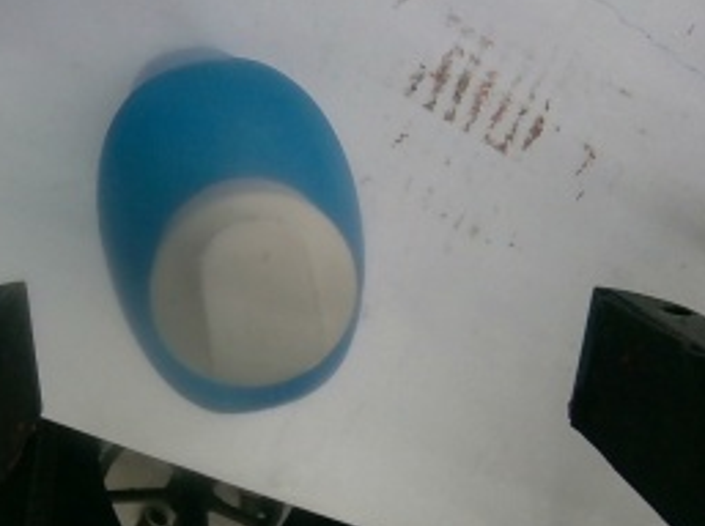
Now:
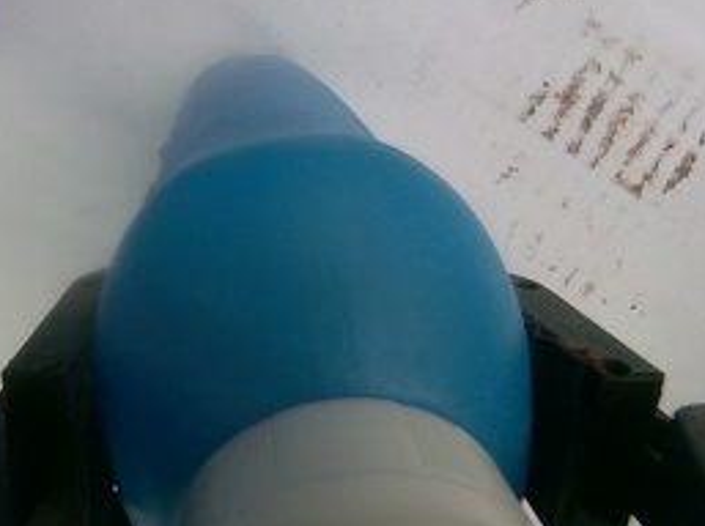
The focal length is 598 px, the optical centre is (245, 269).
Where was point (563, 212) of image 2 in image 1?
[447, 169]
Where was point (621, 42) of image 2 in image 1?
[476, 31]
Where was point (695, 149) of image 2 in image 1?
[542, 113]
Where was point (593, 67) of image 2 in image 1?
[457, 51]
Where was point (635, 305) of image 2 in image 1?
[512, 243]
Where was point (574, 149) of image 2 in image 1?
[450, 117]
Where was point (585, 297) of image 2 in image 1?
[472, 238]
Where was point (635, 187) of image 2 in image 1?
[500, 146]
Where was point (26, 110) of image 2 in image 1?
[3, 103]
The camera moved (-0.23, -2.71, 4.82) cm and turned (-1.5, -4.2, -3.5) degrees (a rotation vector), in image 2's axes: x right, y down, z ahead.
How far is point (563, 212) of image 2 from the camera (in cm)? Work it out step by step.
In image 1: (447, 169)
Lens distortion: small
Corrected for the turn = (447, 169) rotated by (1.5, 4.2, 3.5) degrees = (505, 164)
Shift in x = 505 - 563 = -58 px
Pixels from centre = 505 - 245 = 260 px
Depth = (focal length · move right - pixels from centre · move ahead) / shift = (598 · (-0.23) - 260 · 4.82) / (-58) = (-137.54 - 1253.2) / (-58) = -1390.74 / (-58) = 24.0 cm
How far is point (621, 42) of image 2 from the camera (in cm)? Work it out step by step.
In image 1: (476, 31)
Lens distortion: small
Corrected for the turn = (476, 31) rotated by (1.5, 4.2, 3.5) degrees = (546, 21)
Shift in x = 546 - 621 = -75 px
Pixels from centre = 546 - 245 = 301 px
Depth = (focal length · move right - pixels from centre · move ahead) / shift = (598 · (-0.23) - 301 · 4.82) / (-75) = (-137.54 - 1450.82) / (-75) = -1588.36 / (-75) = 21.2 cm
